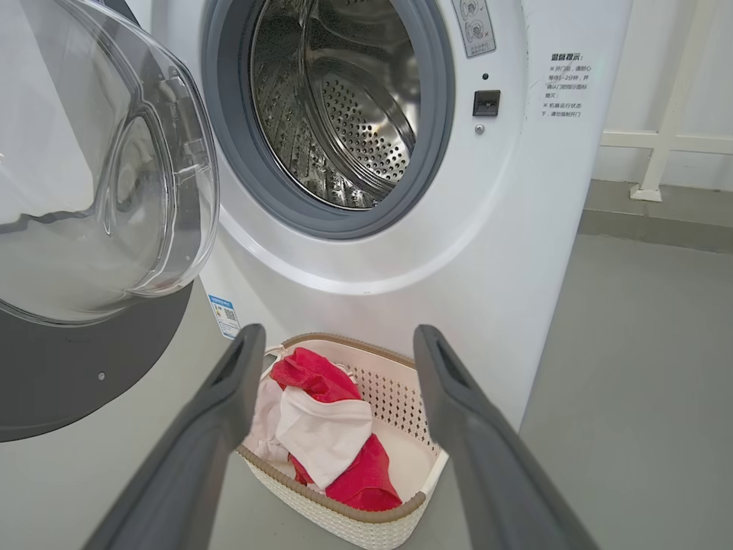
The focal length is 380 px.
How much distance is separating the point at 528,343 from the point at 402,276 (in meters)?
0.17

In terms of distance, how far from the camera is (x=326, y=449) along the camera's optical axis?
463 mm

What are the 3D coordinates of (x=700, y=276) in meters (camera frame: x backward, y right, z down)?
(-0.938, 0.782, 0.004)

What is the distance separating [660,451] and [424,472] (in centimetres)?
34.6

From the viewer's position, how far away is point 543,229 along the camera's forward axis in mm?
378

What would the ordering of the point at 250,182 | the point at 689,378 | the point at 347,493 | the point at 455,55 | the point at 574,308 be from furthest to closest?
the point at 574,308 > the point at 689,378 > the point at 250,182 > the point at 347,493 > the point at 455,55

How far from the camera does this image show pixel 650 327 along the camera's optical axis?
2.601ft

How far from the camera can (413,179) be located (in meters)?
0.43

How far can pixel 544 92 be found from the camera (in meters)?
0.33

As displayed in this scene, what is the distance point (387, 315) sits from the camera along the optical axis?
52.2cm

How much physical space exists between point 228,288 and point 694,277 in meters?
1.05

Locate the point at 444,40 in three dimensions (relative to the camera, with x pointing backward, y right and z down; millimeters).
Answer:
(-356, 68, -208)

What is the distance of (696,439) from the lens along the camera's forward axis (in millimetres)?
569

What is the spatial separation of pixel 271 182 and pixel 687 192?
47.58 inches

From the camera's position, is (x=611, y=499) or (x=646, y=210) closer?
(x=611, y=499)

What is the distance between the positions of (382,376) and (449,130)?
1.135ft

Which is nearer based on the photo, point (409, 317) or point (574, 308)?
point (409, 317)

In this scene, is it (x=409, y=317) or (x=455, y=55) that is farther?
(x=409, y=317)

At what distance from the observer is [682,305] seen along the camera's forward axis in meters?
0.85

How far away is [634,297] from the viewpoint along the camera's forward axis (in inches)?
34.63

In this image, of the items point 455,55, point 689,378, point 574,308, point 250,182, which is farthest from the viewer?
point 574,308

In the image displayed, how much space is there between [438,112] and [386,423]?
449 mm

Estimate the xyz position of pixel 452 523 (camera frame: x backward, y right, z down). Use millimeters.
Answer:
(-473, 112, 323)
